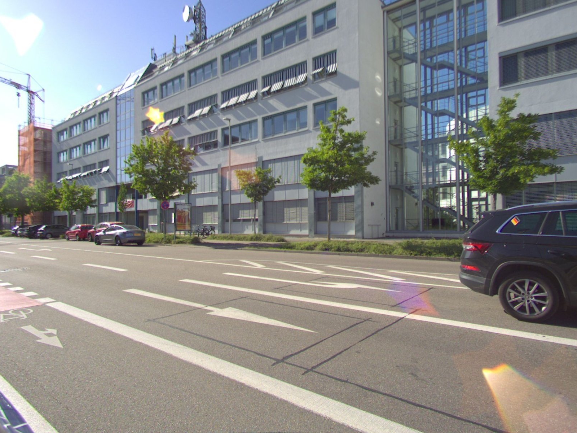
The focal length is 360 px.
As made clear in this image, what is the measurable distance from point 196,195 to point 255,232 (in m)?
12.9

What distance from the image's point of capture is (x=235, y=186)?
3352 cm

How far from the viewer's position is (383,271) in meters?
10.5

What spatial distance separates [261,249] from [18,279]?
1158 cm

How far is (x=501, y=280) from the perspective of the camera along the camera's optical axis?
543 centimetres

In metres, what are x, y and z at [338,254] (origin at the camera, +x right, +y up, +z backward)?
(2.33, -1.70, -16.84)

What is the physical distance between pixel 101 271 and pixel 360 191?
722 inches

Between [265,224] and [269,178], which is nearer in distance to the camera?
[269,178]

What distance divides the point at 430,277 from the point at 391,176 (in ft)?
72.2

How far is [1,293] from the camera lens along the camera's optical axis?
24.8 ft

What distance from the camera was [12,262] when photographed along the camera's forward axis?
14.3 meters

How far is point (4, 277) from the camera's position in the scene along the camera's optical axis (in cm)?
1019

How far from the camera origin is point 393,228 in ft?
98.1

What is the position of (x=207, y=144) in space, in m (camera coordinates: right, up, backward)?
(-8.23, 7.14, -36.32)

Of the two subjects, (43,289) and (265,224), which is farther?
(265,224)

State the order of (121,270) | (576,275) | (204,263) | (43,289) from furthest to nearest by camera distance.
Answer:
1. (204,263)
2. (121,270)
3. (43,289)
4. (576,275)

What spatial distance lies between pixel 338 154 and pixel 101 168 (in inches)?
1728

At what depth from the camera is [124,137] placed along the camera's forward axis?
47.0 m

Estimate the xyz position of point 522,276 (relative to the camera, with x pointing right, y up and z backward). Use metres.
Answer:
(3.28, -0.82, -5.18)

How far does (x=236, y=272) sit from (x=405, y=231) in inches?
810

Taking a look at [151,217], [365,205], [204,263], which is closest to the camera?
[204,263]

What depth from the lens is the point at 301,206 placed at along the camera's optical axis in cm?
2902

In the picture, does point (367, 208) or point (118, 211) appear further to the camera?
point (118, 211)
